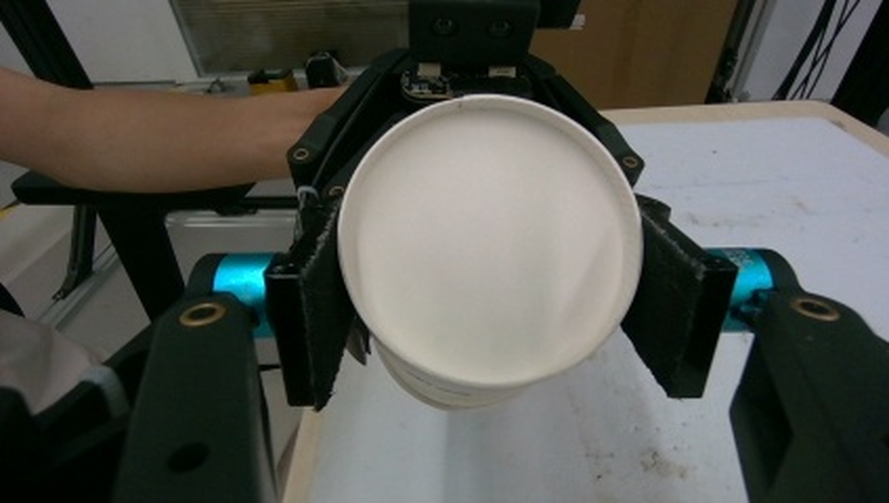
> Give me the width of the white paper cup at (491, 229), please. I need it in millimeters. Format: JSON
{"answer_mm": 60}
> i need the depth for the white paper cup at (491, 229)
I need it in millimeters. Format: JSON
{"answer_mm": 93}
